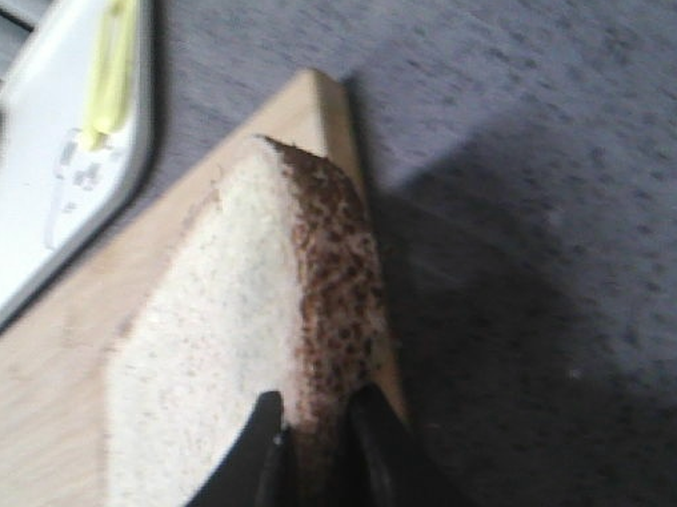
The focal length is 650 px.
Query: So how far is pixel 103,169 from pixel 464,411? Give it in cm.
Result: 28.1 cm.
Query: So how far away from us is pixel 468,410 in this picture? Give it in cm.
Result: 15.7 cm.
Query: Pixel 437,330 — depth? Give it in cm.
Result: 17.1 cm.
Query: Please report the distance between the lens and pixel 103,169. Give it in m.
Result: 0.370 m.
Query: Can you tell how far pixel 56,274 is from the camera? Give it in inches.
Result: 14.8 in.
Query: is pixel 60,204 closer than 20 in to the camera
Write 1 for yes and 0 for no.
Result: 1
